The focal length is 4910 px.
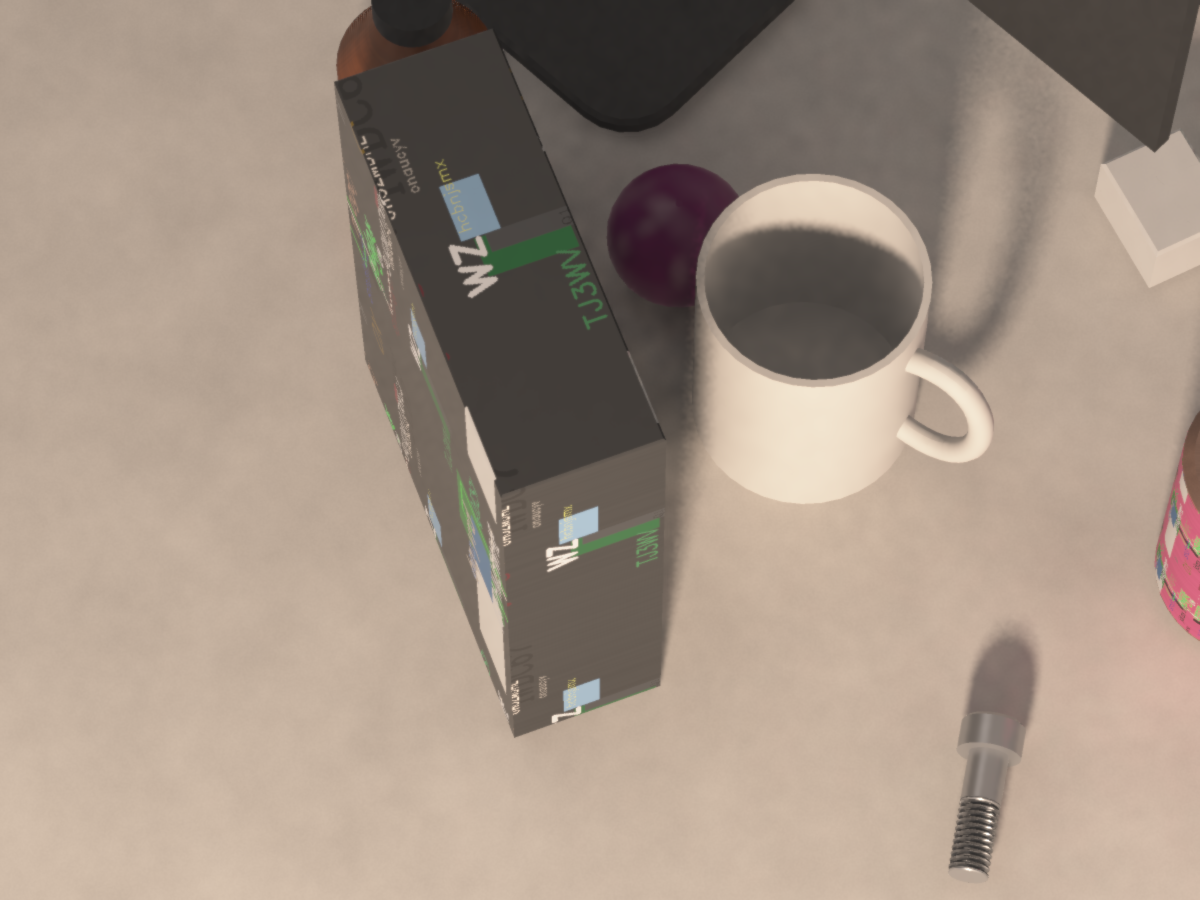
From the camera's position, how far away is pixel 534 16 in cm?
199.4

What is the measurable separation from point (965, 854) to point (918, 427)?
171mm

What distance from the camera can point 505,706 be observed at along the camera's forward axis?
1.873 m

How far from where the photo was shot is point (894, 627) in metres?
1.899

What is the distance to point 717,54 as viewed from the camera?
1.987m

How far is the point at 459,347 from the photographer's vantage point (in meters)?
1.684

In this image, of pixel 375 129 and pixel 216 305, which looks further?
pixel 216 305

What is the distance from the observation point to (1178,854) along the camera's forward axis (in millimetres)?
1862

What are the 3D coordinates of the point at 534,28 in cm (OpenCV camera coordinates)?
(-2.7, -17.1, 199.2)

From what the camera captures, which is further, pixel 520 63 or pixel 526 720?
pixel 520 63

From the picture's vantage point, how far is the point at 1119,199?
6.368 ft

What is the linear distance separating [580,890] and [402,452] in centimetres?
19.2

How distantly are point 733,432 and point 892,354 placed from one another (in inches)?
3.47

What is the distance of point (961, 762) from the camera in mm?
1877

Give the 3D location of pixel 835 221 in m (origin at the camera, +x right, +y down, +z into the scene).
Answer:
(0.090, -0.087, 1.879)

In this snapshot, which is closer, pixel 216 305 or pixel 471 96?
pixel 471 96

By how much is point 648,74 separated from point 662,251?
0.349 feet
